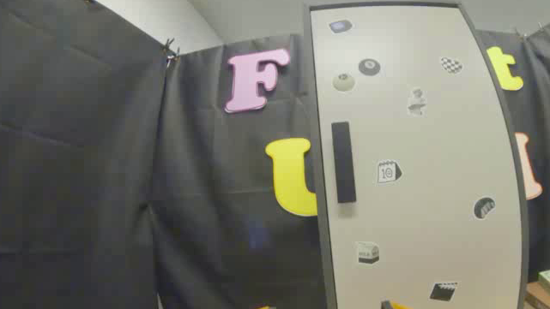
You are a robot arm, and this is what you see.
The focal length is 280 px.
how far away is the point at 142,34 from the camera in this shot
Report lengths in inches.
48.2 in or so.

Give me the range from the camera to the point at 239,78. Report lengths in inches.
Close to 49.3 in.

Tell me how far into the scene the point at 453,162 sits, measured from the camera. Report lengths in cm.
Roughly 41.5 cm from the viewpoint.

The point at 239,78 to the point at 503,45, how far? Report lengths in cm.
Estimated: 131.4 cm.

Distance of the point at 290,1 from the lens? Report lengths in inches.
That's 97.6 in.

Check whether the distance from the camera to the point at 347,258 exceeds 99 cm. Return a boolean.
False

